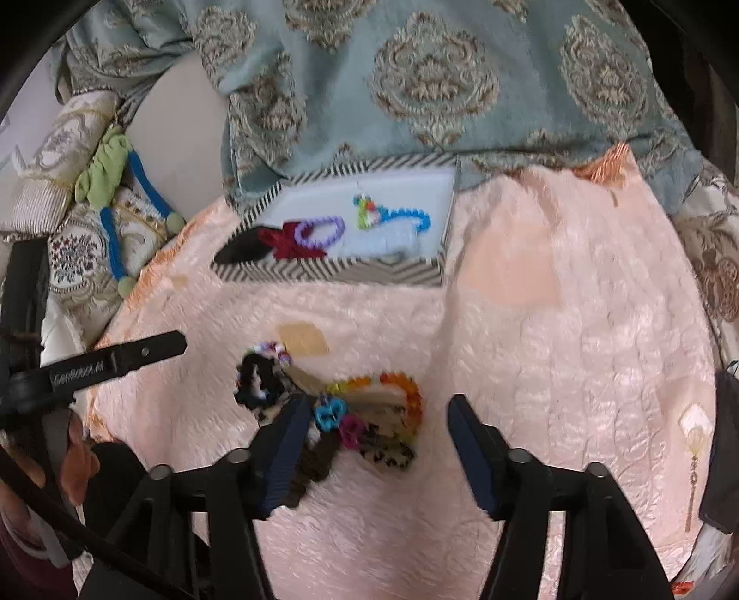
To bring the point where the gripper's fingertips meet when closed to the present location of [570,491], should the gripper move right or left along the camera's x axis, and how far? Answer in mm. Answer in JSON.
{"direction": "right", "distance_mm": 55}

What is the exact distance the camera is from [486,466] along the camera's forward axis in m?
0.072

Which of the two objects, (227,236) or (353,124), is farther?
(227,236)

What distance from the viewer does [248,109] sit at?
387mm

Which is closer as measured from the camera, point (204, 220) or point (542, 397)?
point (542, 397)

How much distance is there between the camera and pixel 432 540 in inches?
5.37

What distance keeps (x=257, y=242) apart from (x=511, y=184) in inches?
13.83

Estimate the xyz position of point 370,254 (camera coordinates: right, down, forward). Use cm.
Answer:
(-0.2, -7.1, 27.0)

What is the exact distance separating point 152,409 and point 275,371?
0.717 feet

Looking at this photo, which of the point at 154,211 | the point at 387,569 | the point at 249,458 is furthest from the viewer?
the point at 154,211

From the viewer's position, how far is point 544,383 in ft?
0.579

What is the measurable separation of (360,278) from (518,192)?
240 millimetres

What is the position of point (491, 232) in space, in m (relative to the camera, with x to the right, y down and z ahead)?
(0.122, -0.098, 0.264)

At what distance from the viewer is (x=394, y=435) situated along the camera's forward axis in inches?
6.68

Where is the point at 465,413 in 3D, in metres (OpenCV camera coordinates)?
(0.035, 0.032, 0.099)

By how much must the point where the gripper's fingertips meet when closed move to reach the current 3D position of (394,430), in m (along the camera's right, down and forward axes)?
(0.013, 0.028, 0.041)

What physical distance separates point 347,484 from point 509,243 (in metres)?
0.269

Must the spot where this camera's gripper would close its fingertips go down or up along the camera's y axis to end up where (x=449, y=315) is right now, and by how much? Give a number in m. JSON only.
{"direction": "up", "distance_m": 0.047}

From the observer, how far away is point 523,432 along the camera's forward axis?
0.529ft

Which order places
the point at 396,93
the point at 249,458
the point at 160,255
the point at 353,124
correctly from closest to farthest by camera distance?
the point at 249,458 → the point at 396,93 → the point at 353,124 → the point at 160,255

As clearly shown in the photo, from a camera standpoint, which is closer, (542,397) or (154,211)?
(542,397)

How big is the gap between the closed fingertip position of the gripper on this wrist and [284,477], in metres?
0.060

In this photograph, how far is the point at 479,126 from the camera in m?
0.333

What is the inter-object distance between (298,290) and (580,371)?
0.295 meters

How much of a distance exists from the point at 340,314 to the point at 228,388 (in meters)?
0.138

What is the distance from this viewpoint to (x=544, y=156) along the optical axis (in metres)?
0.300

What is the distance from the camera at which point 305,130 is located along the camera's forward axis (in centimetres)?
42.2
